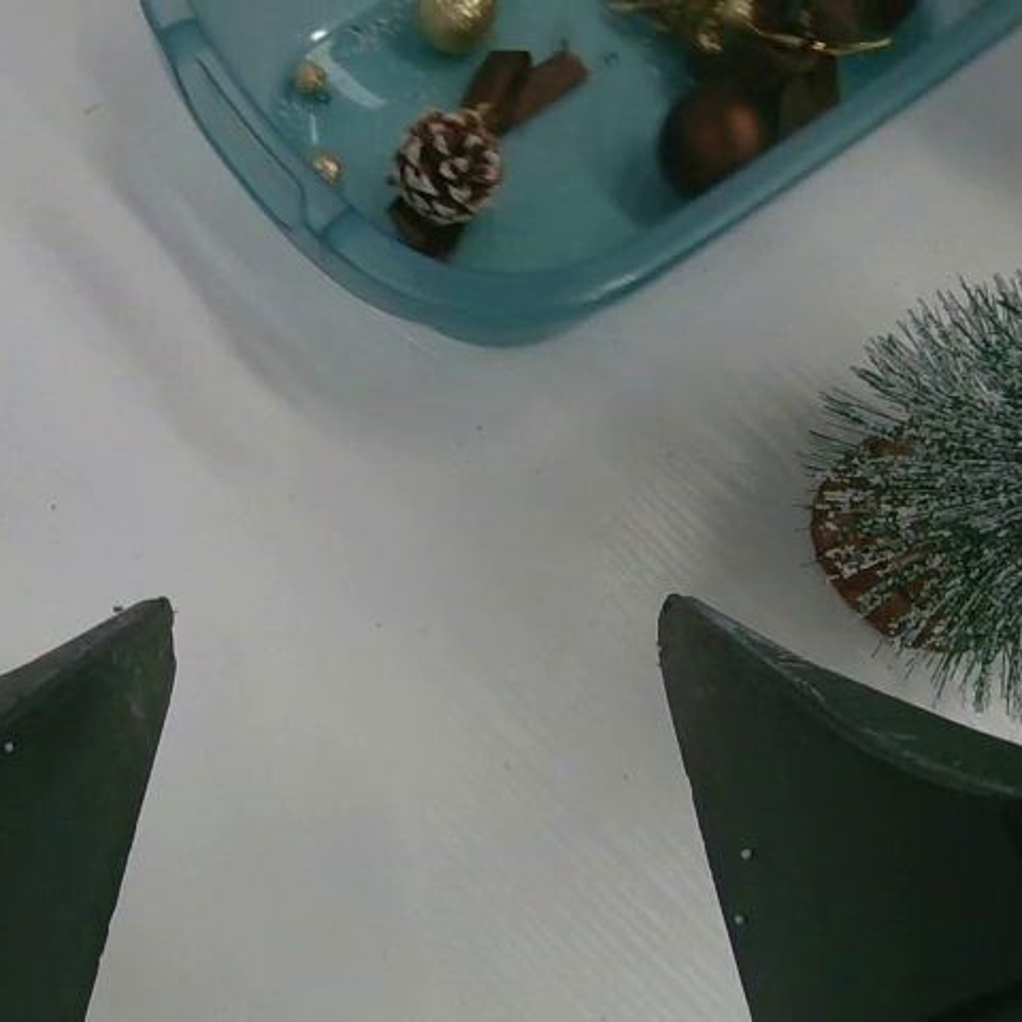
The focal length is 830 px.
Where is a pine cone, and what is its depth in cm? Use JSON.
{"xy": [448, 160], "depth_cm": 32.5}
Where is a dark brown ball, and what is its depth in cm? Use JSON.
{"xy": [718, 133], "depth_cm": 32.3}
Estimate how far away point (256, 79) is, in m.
0.384
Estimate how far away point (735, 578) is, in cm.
31.7
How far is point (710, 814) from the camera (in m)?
0.125
